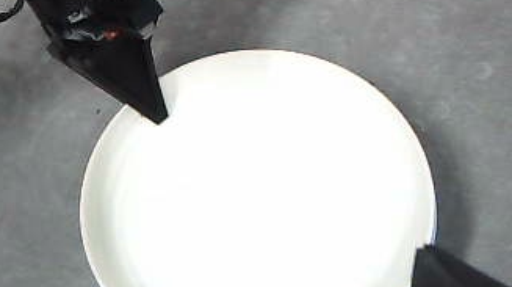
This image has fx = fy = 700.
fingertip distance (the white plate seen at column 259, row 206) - 34.1 cm
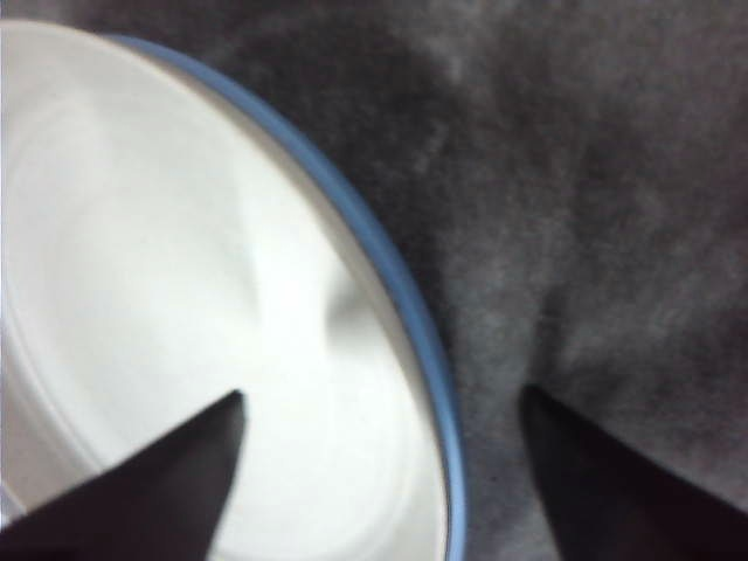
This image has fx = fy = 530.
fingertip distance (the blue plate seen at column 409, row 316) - 3.3 cm
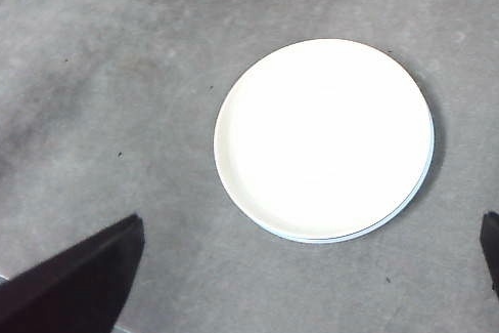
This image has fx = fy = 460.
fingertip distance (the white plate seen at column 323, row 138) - 33.1 cm
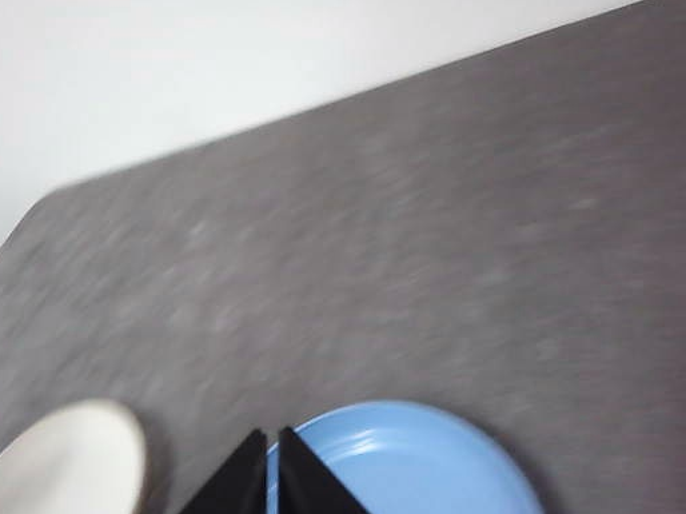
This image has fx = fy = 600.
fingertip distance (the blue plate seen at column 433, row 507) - 26.9 cm
